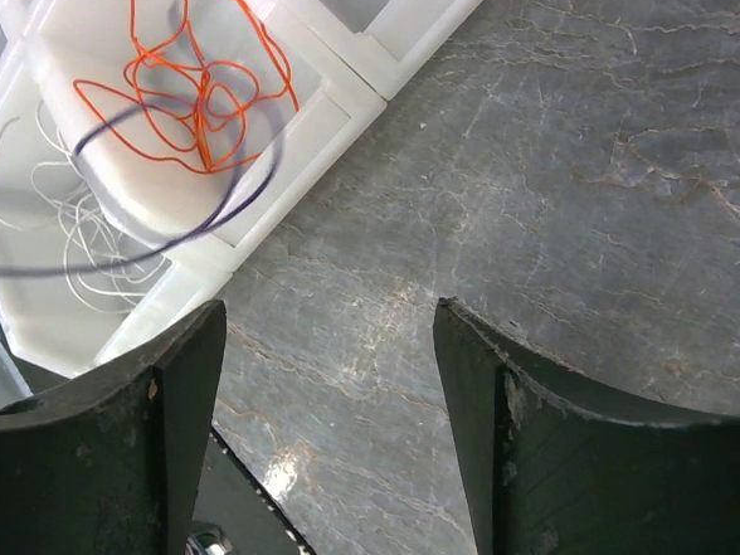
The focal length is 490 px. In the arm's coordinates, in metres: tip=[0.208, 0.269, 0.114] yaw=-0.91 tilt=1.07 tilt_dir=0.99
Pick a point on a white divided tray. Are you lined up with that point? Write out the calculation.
White divided tray: at (383, 32)
Where the gripper would land if it went straight down: (435, 308)
Error right in the picture ≈ -0.001 m
Error up in the picture ≈ 0.116 m
Picture right, in the arm's axes = (cos(yaw), sin(yaw)) = (cos(-0.91), sin(-0.91)) = (0.614, -0.790)
Picture up, in the arm's axes = (-sin(yaw), cos(yaw)) = (0.790, 0.614)
Move = error right × picture right + error up × picture up = -0.001 × (0.614, -0.790) + 0.116 × (0.790, 0.614) = (0.091, 0.072) m
New position = tip + move = (0.208, 0.269) + (0.091, 0.072) = (0.299, 0.341) m
Distance to move = √(0.091² + 0.072²) = 0.116 m
Lined up (within 0.02 m)? 0.116 ≥ 0.02, so no
